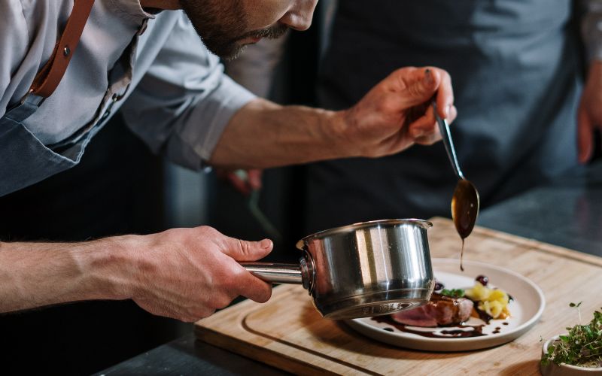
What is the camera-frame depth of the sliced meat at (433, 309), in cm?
129.0
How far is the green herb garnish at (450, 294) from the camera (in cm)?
135.7
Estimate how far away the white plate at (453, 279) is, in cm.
134.0
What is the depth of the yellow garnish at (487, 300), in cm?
135.4
